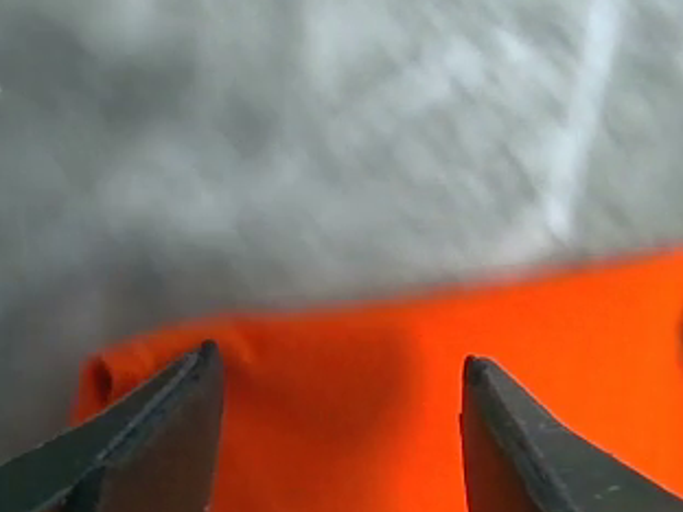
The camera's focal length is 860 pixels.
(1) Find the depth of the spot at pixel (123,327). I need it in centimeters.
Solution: approximately 15.3 centimeters
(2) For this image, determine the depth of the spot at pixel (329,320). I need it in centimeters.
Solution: approximately 17.7 centimeters
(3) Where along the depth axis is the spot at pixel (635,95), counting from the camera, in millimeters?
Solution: approximately 230 millimeters
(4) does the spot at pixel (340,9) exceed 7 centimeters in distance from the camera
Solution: yes
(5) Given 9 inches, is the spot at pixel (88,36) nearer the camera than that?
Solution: yes
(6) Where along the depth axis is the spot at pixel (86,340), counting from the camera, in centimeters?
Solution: approximately 15.0 centimeters
